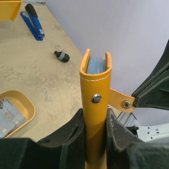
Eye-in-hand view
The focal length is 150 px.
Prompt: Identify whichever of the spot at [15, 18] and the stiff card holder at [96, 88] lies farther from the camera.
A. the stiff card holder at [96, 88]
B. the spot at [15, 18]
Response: B

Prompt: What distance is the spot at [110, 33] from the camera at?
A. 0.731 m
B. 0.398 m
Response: A

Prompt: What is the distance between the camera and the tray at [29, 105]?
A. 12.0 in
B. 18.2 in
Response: B

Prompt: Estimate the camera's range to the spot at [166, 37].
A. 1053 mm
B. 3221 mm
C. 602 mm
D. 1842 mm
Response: C

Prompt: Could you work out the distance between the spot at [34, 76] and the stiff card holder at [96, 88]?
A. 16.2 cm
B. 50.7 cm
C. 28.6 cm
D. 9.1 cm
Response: B

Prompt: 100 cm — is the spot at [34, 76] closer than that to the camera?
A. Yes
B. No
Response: A

